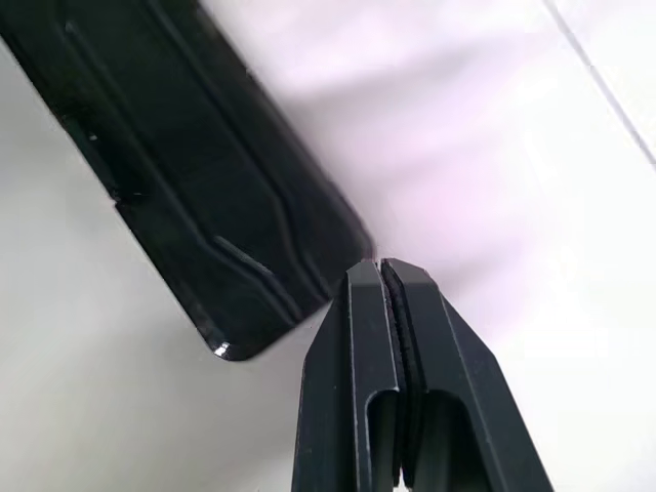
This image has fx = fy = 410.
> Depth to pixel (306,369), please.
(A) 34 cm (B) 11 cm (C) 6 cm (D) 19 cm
C
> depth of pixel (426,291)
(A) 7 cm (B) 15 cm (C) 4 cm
A
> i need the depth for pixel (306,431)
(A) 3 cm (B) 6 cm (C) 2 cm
B
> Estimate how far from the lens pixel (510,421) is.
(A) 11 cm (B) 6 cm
B
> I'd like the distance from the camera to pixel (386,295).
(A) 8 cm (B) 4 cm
A
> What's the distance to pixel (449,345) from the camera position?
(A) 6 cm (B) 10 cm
A
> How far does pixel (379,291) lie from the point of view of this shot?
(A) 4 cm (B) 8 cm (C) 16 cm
B
